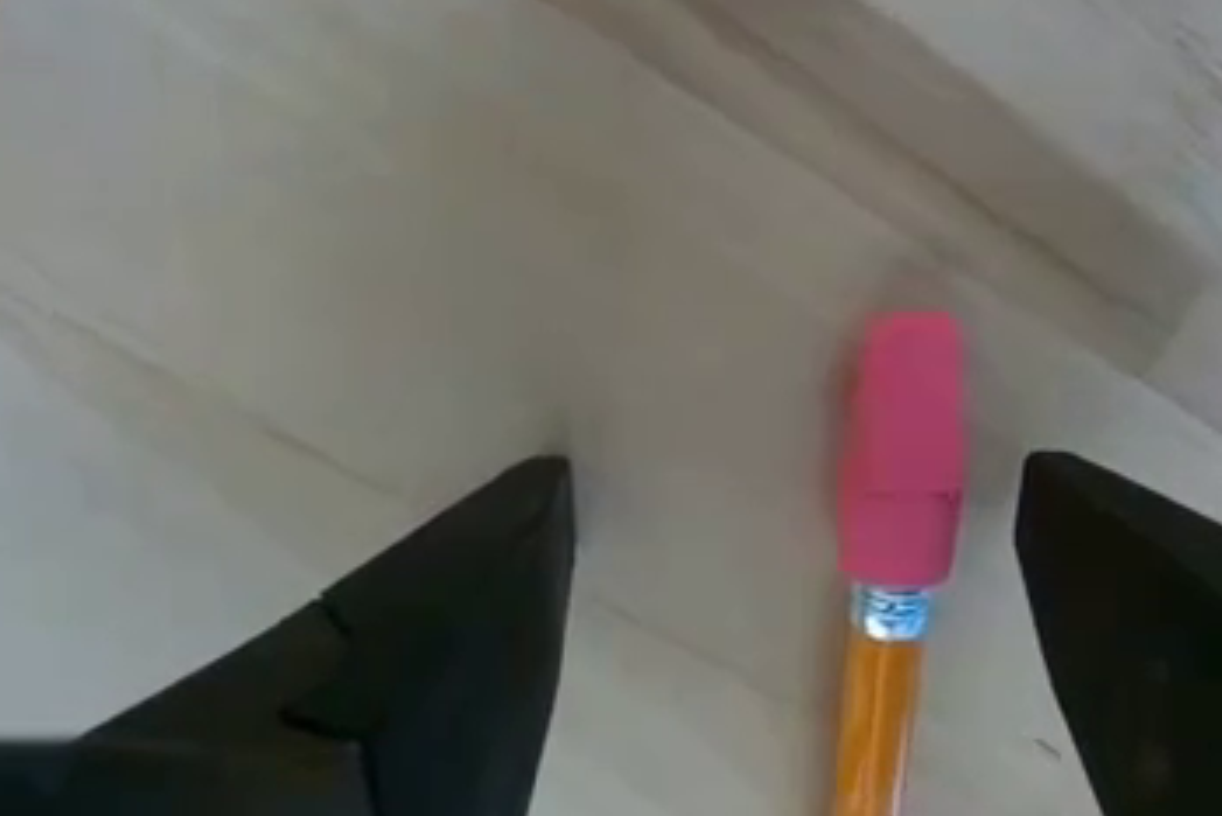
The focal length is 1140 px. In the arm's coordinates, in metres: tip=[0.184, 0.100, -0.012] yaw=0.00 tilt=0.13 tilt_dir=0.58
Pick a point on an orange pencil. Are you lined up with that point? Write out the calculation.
Orange pencil: pixel (880, 621)
Spot straight below the gripper: (777, 499)
Gap right in the image: about 0.010 m
Gap up in the image: about -0.011 m
Image right, in the arm's axes = (cos(yaw), sin(yaw)) = (cos(0.00), sin(0.00)) = (1.000, 0.000)
Image up, in the arm's axes = (-sin(yaw), cos(yaw)) = (0.000, 1.000)
Move = gap right * image right + gap up * image up = 0.010 * (1.000, 0.000) + (-0.011) * (0.000, 1.000) = (0.010, -0.011) m
Target = tip + move = (0.184, 0.100) + (0.010, -0.011) = (0.194, 0.089) m
Distance to move = sqrt(0.010^2 + (-0.011)^2) = 0.015 m
Lined up (within 0.02 m)? 0.015 < 0.02, so yes
